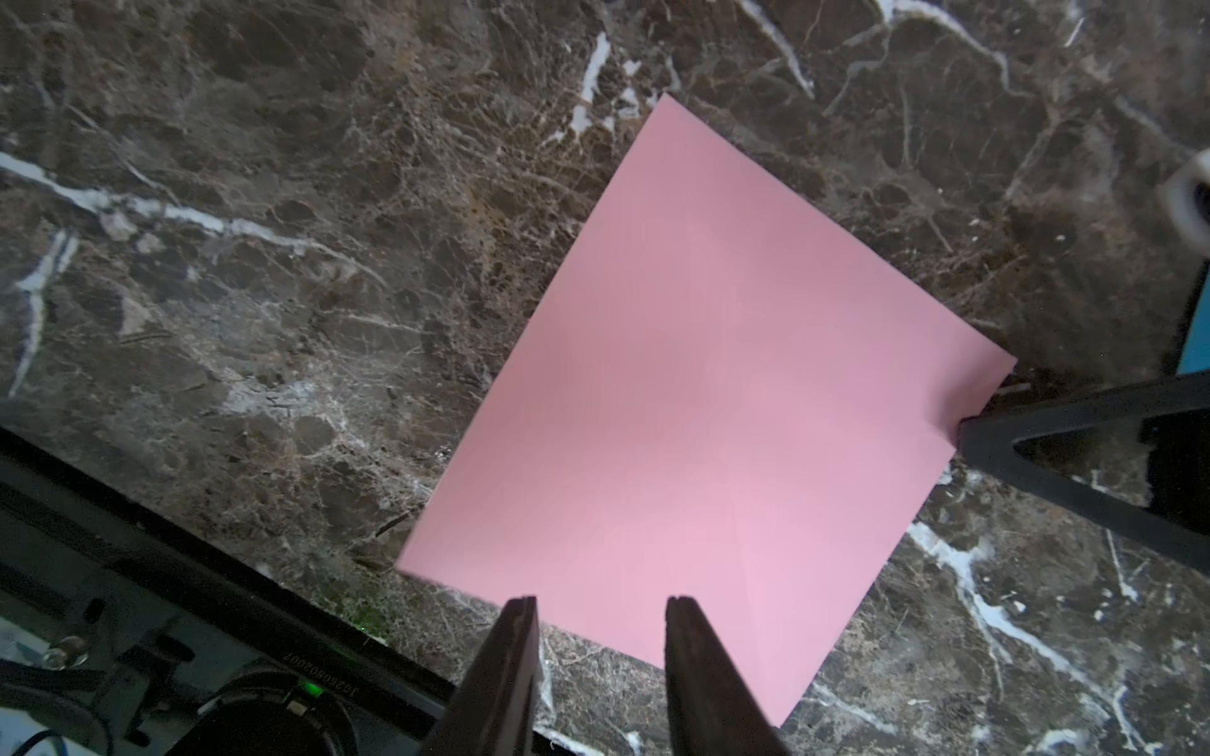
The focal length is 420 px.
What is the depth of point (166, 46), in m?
0.169
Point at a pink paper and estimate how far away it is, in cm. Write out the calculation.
Position in the image: (707, 393)
Edge pixels: (589, 640), (840, 227)
Span in the image = √((840 − 589)² + (640 − 227)²) = 483 px
Real span ≈ 20.4 cm
Distance from the camera = focal length × real span / span in the image = 420 × 20.4 / 483 = 17.7 cm
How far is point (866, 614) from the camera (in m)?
0.193
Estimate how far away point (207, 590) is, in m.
0.180
